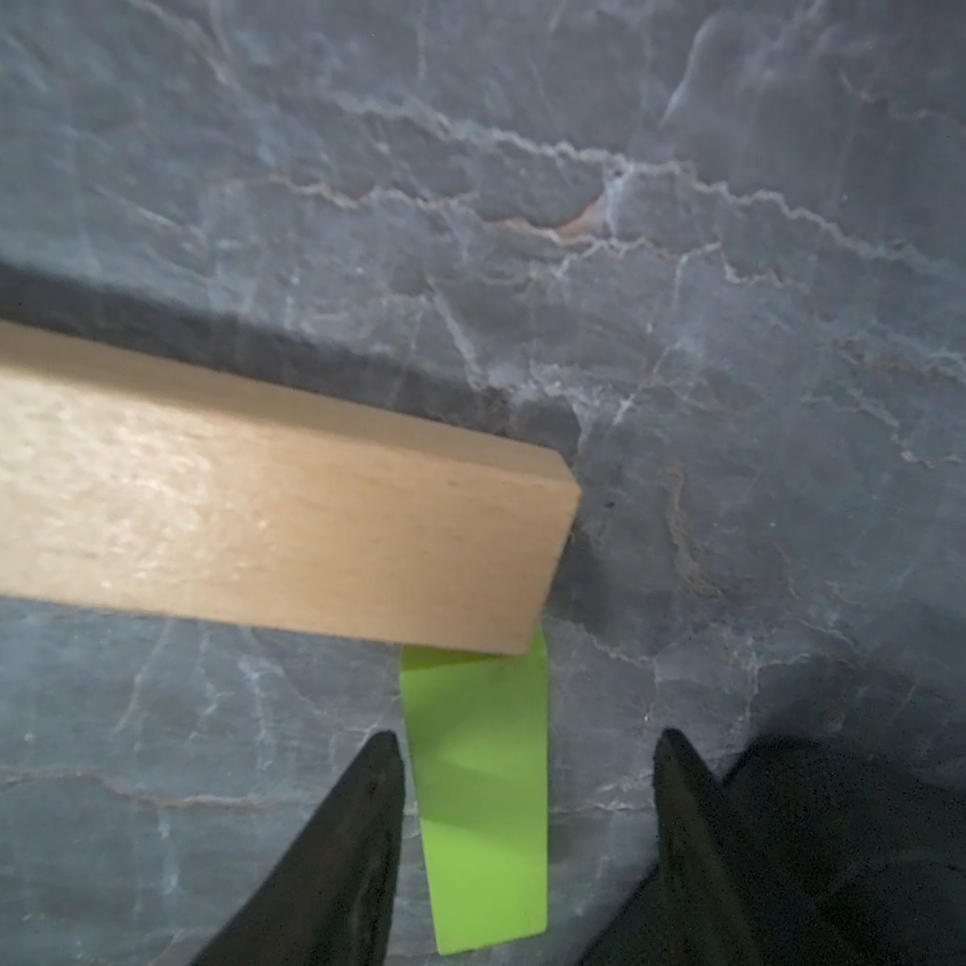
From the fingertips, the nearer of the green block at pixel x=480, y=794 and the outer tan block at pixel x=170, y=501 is the green block.
